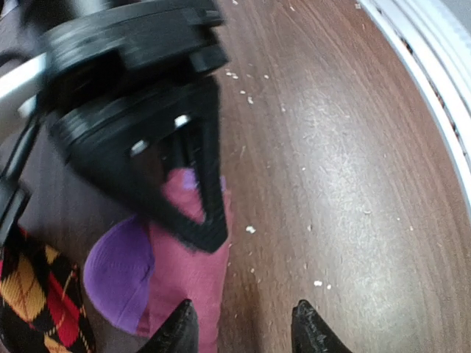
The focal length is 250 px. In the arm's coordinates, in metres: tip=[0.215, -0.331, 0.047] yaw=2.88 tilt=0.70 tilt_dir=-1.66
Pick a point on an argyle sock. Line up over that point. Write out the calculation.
Argyle sock: pixel (43, 315)
Where the gripper would land: (254, 294)
Gap right in the image ≈ -0.123 m
Gap up in the image ≈ -0.026 m
Image right, in the arm's axes = (cos(yaw), sin(yaw)) = (cos(2.88), sin(2.88)) = (-0.966, 0.259)
Image up, in the arm's axes = (-sin(yaw), cos(yaw)) = (-0.259, -0.966)
Move = gap right × image right + gap up × image up = -0.123 × (-0.966, 0.259) + (-0.026) × (-0.259, -0.966) = (0.126, -0.007) m
Goal = tip + move = (0.215, -0.331) + (0.126, -0.007) = (0.341, -0.338) m
Length of the move = √(0.126² + (-0.007)²) = 0.126 m
Lined up before the move (within 0.02 m)? 0.126 ≥ 0.02, so no
